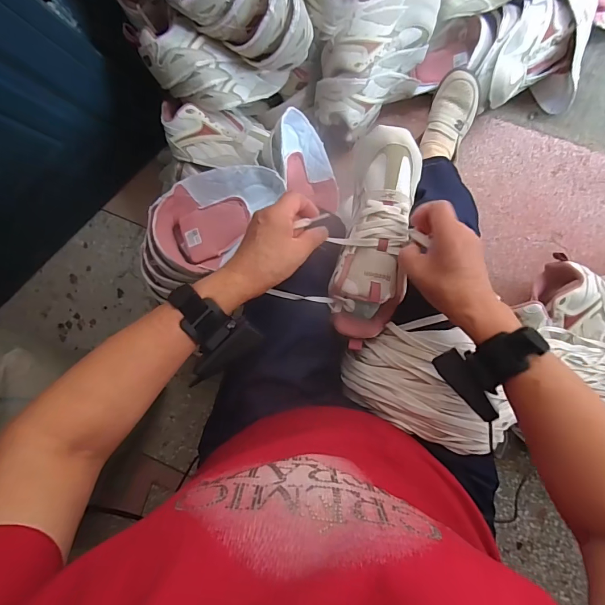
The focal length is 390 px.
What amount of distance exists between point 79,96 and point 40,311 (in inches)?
23.37

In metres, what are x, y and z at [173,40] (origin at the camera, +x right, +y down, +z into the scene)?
(-0.203, -0.413, 0.614)

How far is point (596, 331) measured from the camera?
0.72 meters

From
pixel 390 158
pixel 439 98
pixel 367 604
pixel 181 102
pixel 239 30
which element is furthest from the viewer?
pixel 439 98

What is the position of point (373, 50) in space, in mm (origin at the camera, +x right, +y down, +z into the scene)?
(132, -471, 730)

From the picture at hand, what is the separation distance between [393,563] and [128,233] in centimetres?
99.0

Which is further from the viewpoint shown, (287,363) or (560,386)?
(287,363)

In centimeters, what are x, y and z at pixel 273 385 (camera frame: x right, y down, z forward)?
(-3.4, 9.6, 46.1)

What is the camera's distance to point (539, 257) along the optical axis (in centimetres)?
85.5

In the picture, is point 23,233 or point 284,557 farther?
point 23,233

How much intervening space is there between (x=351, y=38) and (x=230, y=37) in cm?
23.9

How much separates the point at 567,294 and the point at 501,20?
552 millimetres

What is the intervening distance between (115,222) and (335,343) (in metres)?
0.78

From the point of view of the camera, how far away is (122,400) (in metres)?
0.32

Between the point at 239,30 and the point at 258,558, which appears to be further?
the point at 239,30

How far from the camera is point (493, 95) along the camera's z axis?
2.580 ft

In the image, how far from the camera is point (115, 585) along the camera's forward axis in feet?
0.61

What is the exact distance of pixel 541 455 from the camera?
31.5 centimetres

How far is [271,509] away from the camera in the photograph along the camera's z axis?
225 millimetres

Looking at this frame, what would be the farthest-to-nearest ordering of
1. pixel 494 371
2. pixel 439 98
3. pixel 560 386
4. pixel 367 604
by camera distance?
pixel 439 98
pixel 494 371
pixel 560 386
pixel 367 604

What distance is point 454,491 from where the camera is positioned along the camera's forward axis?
389 millimetres

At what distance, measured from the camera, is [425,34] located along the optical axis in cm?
77.2

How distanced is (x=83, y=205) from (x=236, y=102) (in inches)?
20.25
